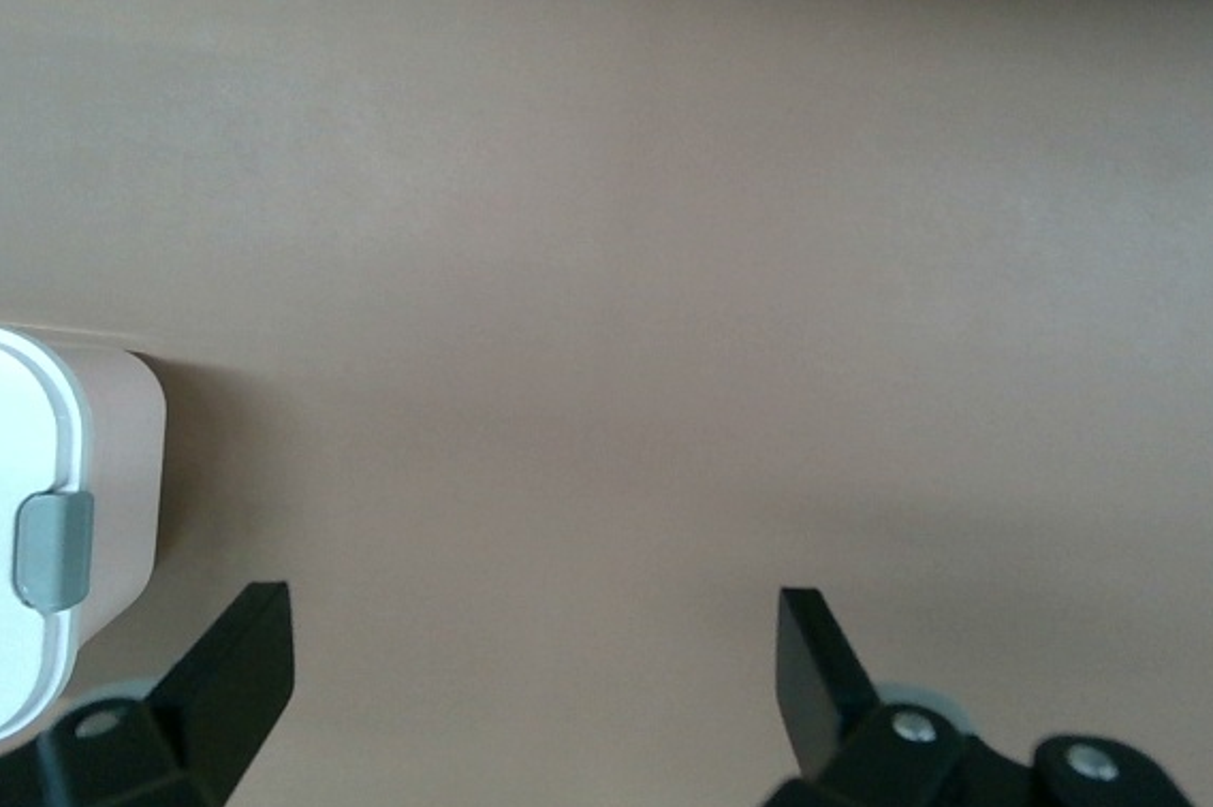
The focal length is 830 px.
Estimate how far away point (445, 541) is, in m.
0.604
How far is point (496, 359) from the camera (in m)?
0.599
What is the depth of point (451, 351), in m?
0.599
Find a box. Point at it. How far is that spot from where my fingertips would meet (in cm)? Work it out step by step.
Where the fingertips would meet: at (544, 609), depth ~ 16.4 cm
Box: at (30, 541), depth ~ 44.3 cm
Ahead = object depth - fingertip depth = 44.3 - 16.4 = 27.9 cm
Right of the fingertips ~ -29.7 cm
Down from the fingertips ~ 6.6 cm
Straight-line distance = sqrt(ahead**2 + right**2 + down**2) = sqrt(27.9**2 + (-29.7)**2 + 6.6**2) = 41.3 cm
